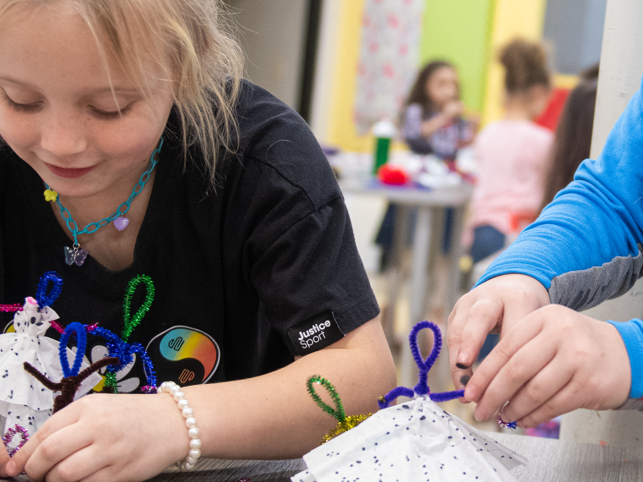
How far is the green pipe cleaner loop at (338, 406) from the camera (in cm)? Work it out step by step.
Edge pixels: (314, 375), (345, 432)
Real size ≈ 5.2 cm
Size in pixels = √((345 − 314)² + (432 − 375)²) = 65 px
Focal length ≈ 1240 px
Depth = focal length × real size / size in pixels = 1240 × 5.2 / 65 = 99.2 cm
